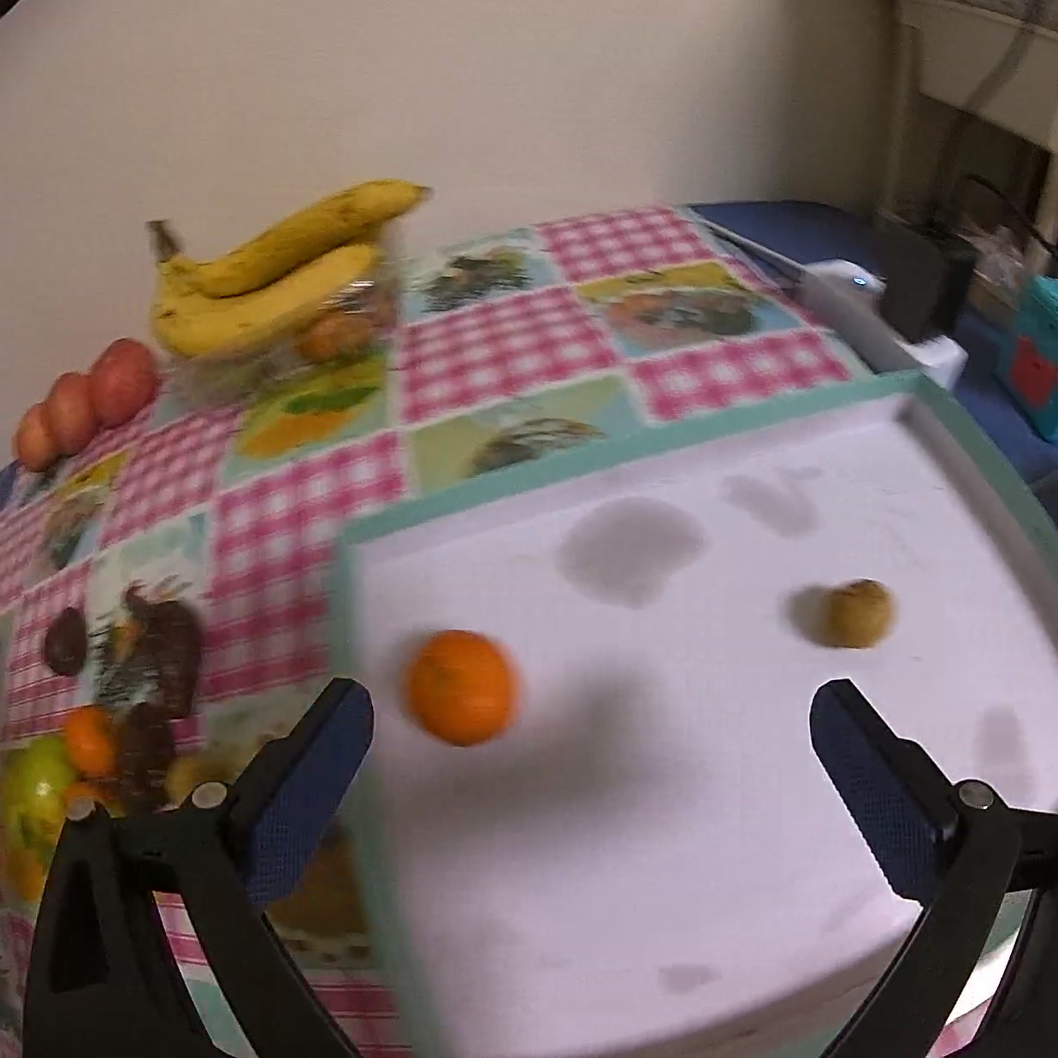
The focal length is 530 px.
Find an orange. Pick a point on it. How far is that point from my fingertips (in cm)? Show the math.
Where the fingertips would meet: pixel (592, 677), depth ≈ 12.9 cm
Orange: pixel (459, 681), depth ≈ 15.1 cm
Ahead = object depth - fingertip depth = 15.1 - 12.9 = 2.2 cm
Right of the fingertips ≈ -4.0 cm
Down from the fingertips ≈ 0.8 cm
Straight-line distance = √(ahead² + right² + down²) = √(2.2² + (-4.0)² + 0.8²) = 4.6 cm
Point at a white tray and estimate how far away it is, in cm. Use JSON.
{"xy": [649, 866], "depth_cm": 14.0}
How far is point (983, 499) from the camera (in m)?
0.198
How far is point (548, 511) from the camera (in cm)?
21.9
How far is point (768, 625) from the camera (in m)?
0.184
